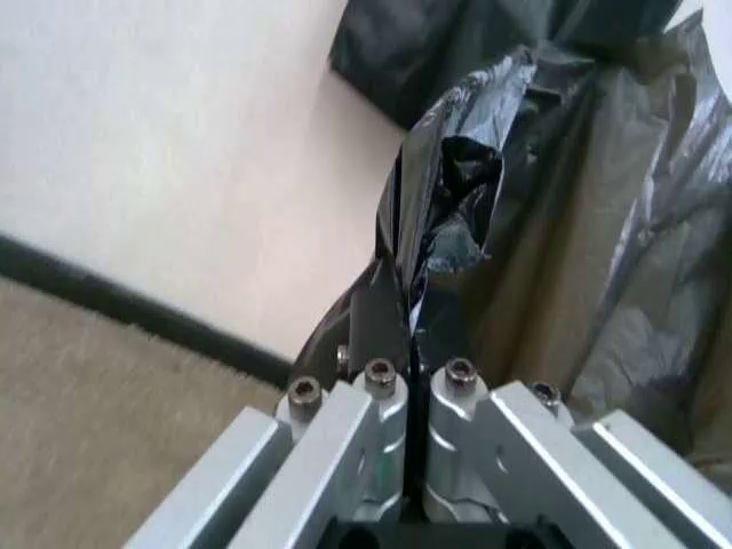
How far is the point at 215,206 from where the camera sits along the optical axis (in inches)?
18.42

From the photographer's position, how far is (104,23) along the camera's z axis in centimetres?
37.0

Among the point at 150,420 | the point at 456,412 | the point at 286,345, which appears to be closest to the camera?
the point at 456,412

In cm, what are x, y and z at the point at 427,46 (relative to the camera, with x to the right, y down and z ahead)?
(6.1, -16.5, 35.3)

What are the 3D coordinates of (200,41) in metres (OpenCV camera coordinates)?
(-0.169, -0.183, 0.382)

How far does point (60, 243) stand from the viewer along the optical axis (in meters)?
0.480

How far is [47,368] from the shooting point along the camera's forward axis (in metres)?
0.459

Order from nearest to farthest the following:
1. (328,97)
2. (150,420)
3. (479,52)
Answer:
(479,52), (328,97), (150,420)

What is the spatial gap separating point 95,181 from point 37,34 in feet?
0.398

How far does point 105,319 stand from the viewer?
0.530 metres

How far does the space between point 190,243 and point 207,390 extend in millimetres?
174

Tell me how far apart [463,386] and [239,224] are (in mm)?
439

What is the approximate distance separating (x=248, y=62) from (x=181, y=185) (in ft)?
0.482

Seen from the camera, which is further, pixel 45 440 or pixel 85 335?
pixel 85 335

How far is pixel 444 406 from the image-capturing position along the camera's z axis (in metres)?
0.086

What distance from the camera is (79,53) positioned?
381mm

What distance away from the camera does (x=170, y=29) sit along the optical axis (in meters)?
0.375

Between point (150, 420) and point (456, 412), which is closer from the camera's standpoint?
point (456, 412)

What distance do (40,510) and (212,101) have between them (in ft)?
1.214

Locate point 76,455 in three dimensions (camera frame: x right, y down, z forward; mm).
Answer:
(-332, 155, 424)

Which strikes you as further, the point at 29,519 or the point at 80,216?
the point at 80,216

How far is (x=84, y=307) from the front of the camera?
1.705 feet

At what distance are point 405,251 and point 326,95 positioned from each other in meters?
0.335
